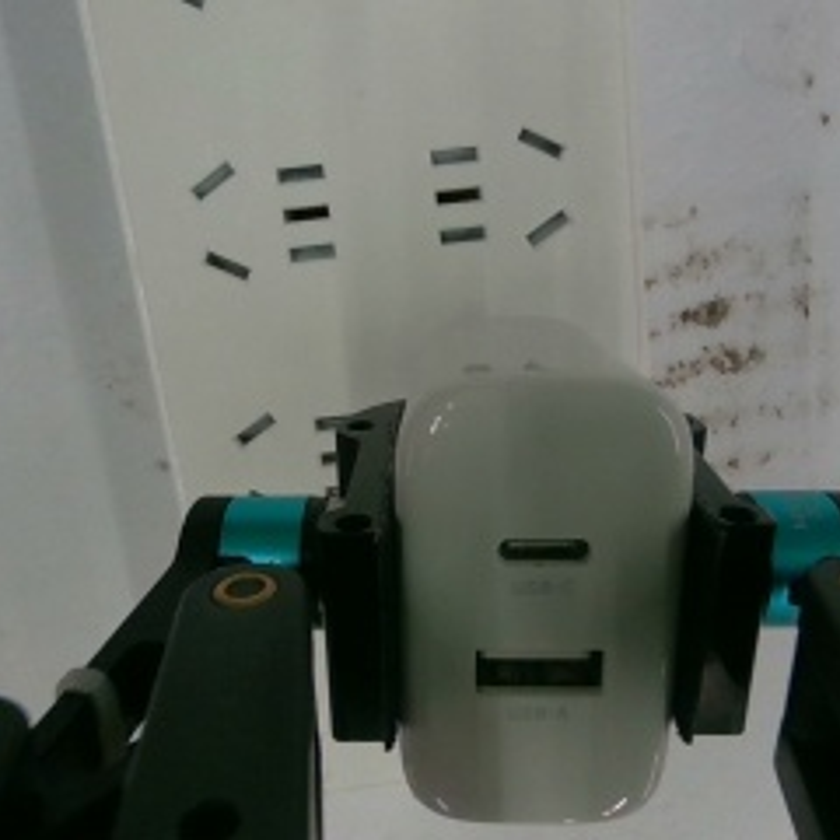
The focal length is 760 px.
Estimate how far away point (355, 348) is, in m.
0.13
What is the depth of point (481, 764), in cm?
8.5
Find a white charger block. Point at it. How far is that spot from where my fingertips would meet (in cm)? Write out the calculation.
Where the fingertips would meet: at (493, 463), depth ≈ 11.2 cm
White charger block: at (544, 446), depth ≈ 7.6 cm
Forward = object depth - fingertip depth = 7.6 - 11.2 = -3.6 cm
Right of the fingertips ≈ 0.2 cm
Down from the fingertips ≈ -0.4 cm
Distance = sqrt(forward^2 + right^2 + down^2) = sqrt((-3.6)^2 + 0.2^2 + (-0.4)^2) = 3.6 cm
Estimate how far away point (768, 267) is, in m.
0.16
